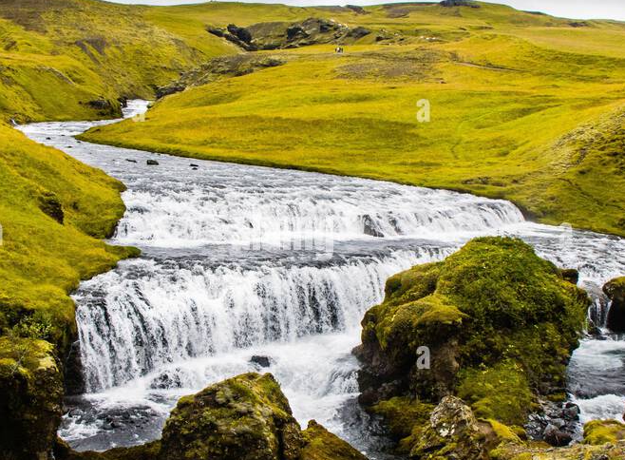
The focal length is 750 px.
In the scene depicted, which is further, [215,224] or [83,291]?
[215,224]

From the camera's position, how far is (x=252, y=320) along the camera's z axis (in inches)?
1590

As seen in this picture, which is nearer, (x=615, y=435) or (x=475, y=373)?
(x=615, y=435)

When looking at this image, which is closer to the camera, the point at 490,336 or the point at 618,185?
the point at 490,336

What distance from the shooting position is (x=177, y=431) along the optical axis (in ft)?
85.0

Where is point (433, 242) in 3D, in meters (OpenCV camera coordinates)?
(8.89, 1.00, 55.60)

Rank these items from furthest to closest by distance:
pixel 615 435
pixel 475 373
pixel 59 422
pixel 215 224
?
pixel 215 224
pixel 475 373
pixel 59 422
pixel 615 435

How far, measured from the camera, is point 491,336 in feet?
110

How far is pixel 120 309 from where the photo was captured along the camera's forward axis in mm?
36887

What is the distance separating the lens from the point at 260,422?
85.5 ft

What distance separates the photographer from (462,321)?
33.1 m

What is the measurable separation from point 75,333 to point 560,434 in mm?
21288

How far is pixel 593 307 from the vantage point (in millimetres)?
45648

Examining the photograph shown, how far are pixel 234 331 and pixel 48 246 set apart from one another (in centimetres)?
1210

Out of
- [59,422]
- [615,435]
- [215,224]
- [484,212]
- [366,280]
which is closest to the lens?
[615,435]

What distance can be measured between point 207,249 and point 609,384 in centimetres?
2632

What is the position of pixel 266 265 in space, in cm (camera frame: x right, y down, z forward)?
(-275, 214, 4410)

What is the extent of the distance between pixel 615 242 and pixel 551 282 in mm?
25656

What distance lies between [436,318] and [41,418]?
16.9 metres

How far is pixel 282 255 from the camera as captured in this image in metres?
48.5

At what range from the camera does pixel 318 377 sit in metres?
36.6

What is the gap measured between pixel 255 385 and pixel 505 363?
11.6 m

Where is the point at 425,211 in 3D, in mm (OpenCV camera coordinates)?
(9413, -1489, 63559)
